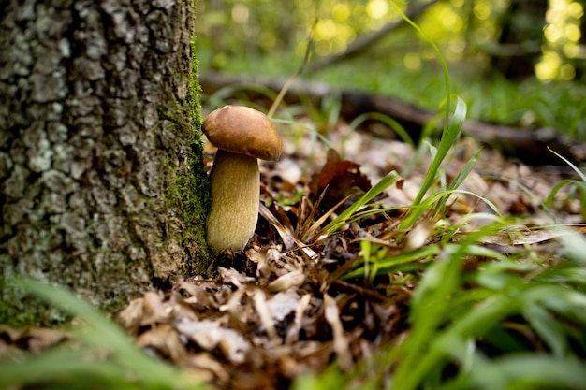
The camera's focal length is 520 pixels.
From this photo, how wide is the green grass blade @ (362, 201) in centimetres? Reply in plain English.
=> Looks like 1.0 cm.
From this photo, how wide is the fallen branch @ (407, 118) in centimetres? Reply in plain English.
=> Looks like 6.6 cm.
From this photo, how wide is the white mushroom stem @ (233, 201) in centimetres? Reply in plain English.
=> Looks like 4.7 cm.
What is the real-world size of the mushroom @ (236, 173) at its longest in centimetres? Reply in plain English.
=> Maybe 14.1 cm.
